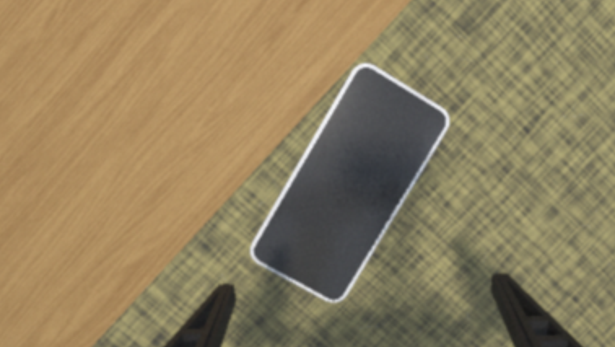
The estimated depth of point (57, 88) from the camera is 123 centimeters.
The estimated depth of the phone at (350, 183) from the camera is 33 centimeters.
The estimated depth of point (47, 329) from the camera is 131 centimeters.
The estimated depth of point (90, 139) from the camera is 125 centimeters.
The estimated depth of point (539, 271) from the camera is 34 centimeters.
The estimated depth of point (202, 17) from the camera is 120 centimeters.
